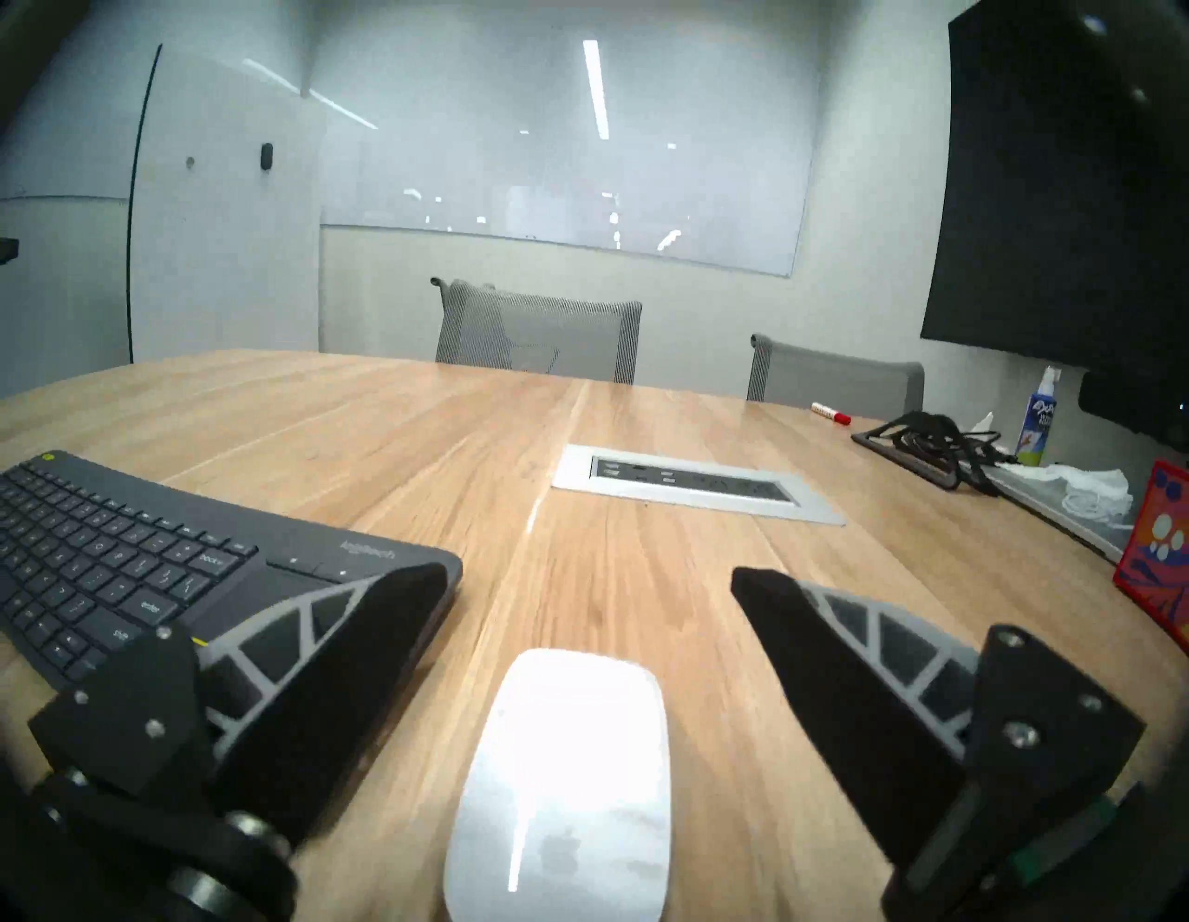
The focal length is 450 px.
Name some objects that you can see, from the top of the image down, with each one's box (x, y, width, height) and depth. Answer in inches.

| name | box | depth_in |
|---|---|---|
| white whiteboard | [311, 0, 509, 275] | 91.5 |
| gray mesh chair | [431, 277, 211, 106] | 41.0 |
| gray mesh chair | [747, 334, 177, 86] | 40.4 |
| black cable bundle | [852, 411, 164, 85] | 24.4 |
| white computer mouse | [444, 649, 227, 273] | 4.2 |

